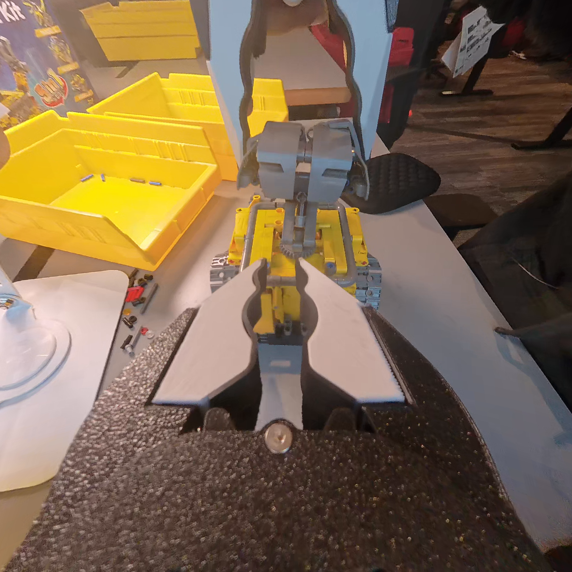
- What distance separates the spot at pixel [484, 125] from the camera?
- 86 inches
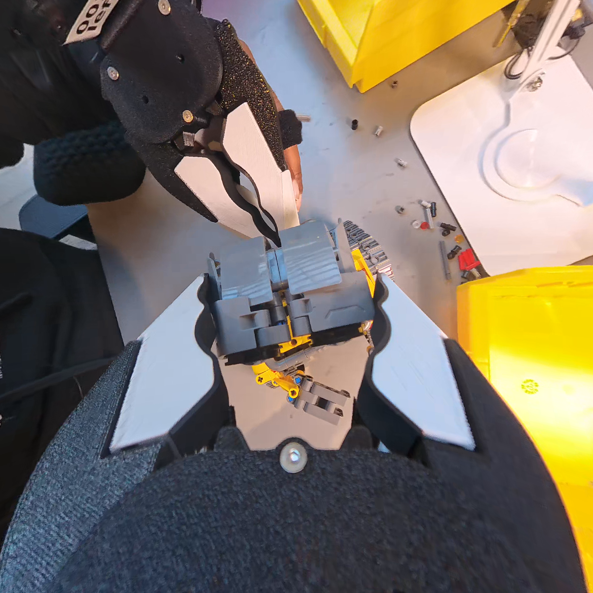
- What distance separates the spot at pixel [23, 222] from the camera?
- 19 inches
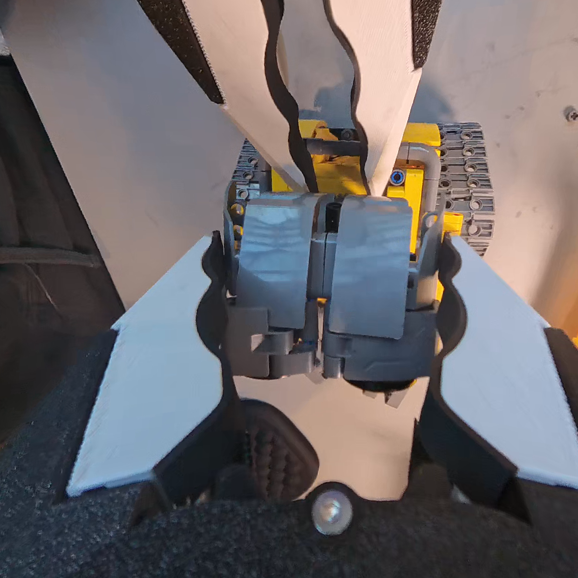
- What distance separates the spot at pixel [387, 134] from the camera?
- 5 inches
